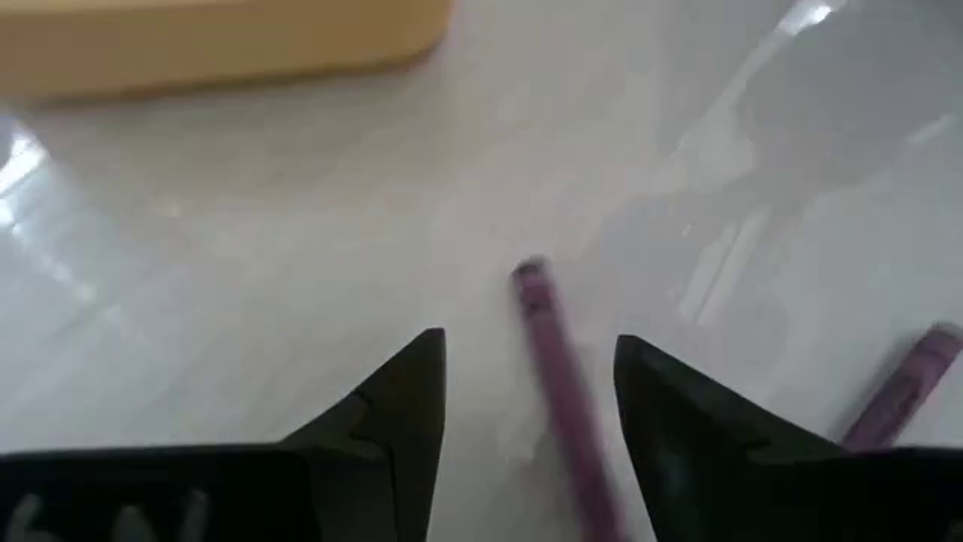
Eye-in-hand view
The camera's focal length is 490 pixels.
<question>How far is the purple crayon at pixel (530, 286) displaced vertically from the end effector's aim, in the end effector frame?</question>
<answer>0.4cm up</answer>
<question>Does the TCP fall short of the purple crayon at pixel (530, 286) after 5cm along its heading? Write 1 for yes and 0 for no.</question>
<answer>0</answer>
